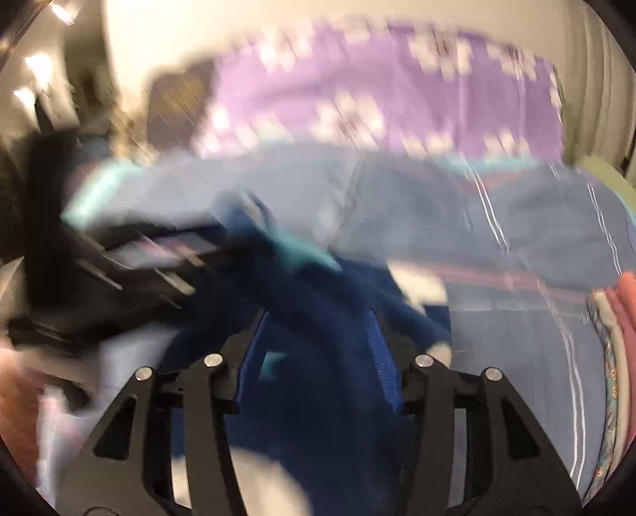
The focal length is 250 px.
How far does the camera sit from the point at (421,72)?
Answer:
61.4 centimeters.
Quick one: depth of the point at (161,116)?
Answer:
89.5 centimeters.
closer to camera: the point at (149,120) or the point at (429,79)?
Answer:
The point at (429,79).
